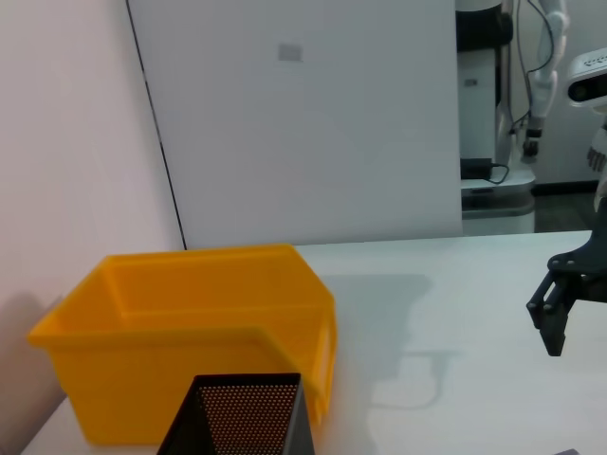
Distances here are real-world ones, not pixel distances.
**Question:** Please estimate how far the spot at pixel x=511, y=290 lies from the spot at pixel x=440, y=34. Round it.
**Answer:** 31 cm

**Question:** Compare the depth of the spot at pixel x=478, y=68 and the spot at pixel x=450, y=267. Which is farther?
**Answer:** the spot at pixel x=478, y=68

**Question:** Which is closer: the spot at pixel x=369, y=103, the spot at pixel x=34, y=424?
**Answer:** the spot at pixel x=34, y=424

